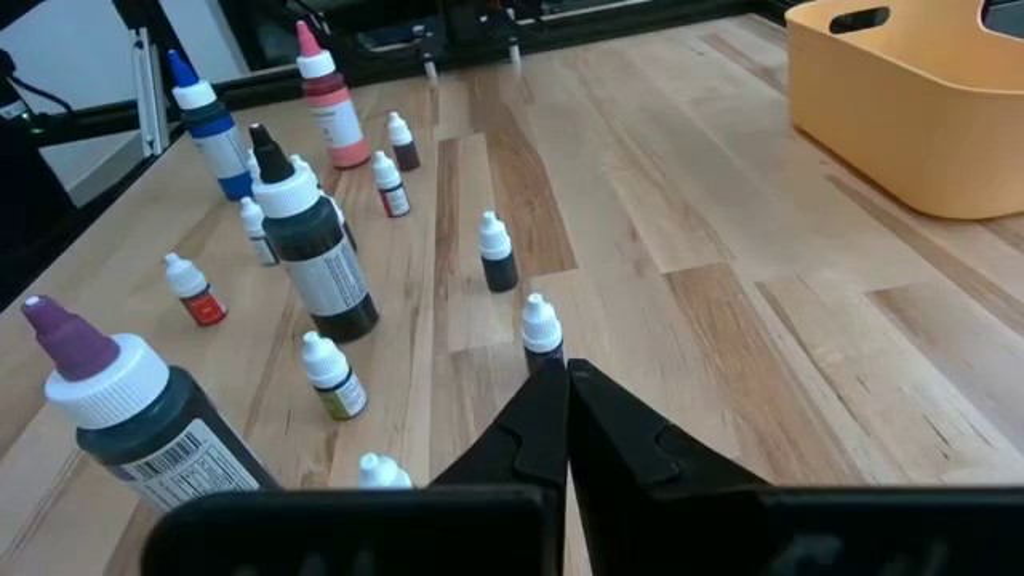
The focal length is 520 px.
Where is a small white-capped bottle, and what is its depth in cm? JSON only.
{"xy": [541, 327], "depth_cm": 22.3}
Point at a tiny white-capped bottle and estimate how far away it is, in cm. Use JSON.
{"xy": [332, 376], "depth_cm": 22.9}
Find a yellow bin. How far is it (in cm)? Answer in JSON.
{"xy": [908, 85], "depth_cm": 26.8}
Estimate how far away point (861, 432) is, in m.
0.204
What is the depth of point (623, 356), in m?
0.253
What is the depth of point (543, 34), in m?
0.655
